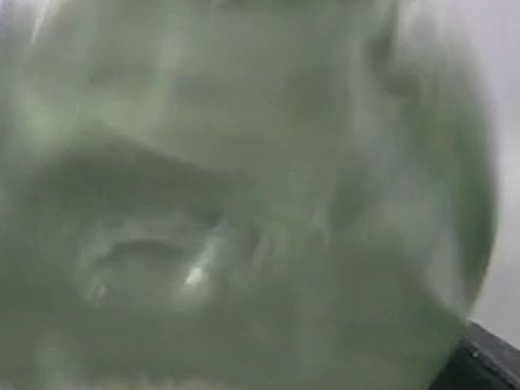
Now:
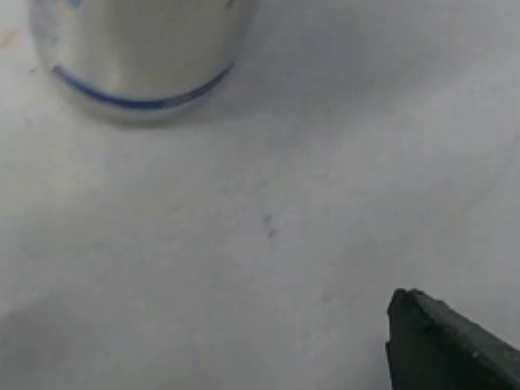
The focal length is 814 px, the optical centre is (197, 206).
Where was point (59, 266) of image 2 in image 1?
out of view
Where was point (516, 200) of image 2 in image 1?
out of view
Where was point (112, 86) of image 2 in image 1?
out of view
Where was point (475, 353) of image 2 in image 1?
on the gripper
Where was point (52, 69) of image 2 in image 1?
out of view
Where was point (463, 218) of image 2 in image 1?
out of view
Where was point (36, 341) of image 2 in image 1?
out of view
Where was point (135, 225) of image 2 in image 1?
out of view
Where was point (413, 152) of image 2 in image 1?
out of view
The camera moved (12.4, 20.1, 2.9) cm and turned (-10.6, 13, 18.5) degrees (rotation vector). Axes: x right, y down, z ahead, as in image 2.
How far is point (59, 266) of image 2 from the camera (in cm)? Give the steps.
Match in image 1: out of view, so can't triangulate
Depth by eye ≈ 18.6 cm
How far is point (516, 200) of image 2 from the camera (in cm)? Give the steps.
Match in image 1: out of view, so can't triangulate
Depth by eye ≈ 20.8 cm
